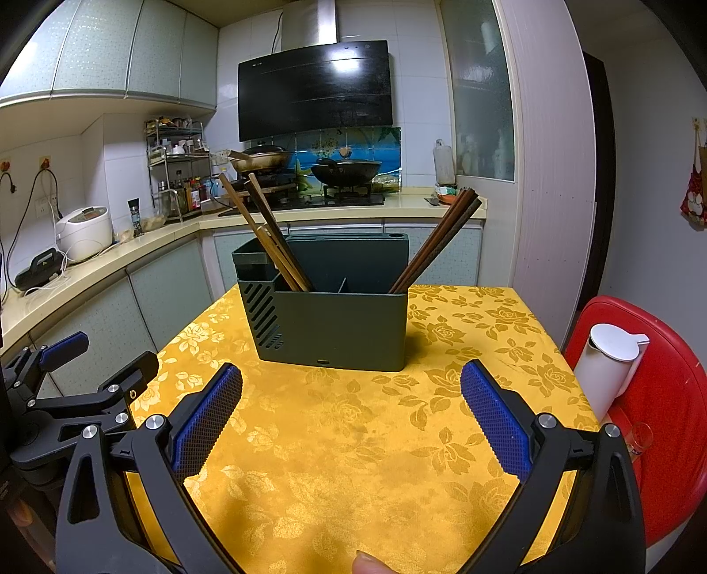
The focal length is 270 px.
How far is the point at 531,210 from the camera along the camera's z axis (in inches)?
24.58

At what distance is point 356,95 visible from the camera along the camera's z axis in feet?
3.652

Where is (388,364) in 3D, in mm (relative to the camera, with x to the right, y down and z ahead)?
(47, 94, 335)

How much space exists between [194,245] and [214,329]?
0.783 meters

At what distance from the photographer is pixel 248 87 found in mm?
1115

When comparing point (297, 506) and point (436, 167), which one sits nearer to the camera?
point (297, 506)

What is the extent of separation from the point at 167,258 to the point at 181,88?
97.4 centimetres

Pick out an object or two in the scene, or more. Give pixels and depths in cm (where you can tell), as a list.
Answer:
- holder (335, 326): 32.1 cm
- red stool (671, 419)
- white jug (608, 371)

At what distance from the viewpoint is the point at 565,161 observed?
539mm

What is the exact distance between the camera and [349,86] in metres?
1.094

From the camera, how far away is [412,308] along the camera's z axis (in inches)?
19.11

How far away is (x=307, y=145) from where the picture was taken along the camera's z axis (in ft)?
4.481

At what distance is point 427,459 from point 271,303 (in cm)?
24.8

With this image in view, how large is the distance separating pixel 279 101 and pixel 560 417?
1601 mm

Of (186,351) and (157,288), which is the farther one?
(157,288)

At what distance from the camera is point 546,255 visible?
67.0cm

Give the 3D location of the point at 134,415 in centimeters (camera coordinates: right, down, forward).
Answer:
(-28.9, 16.8, 24.8)

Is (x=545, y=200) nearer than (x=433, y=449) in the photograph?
No
